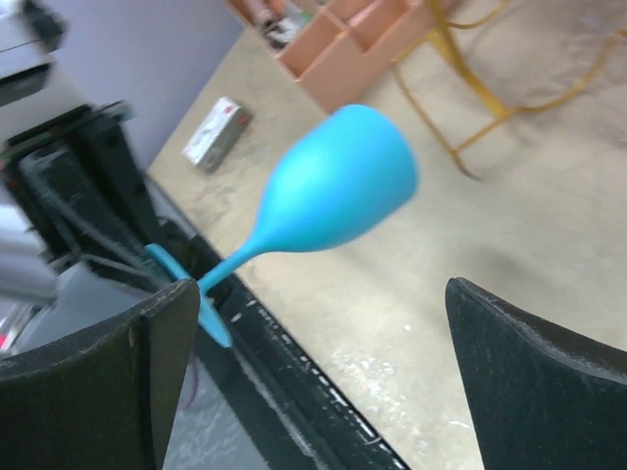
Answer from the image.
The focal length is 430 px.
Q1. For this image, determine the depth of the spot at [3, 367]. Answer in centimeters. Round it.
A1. Roughly 7 cm.

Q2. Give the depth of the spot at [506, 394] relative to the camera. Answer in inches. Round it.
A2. Roughly 4 in.

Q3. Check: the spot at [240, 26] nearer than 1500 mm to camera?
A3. Yes.

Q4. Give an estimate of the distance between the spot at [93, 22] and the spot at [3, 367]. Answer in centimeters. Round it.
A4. Roughly 73 cm.

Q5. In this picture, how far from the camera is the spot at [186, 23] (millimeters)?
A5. Roughly 725 mm.

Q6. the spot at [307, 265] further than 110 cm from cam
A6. No.

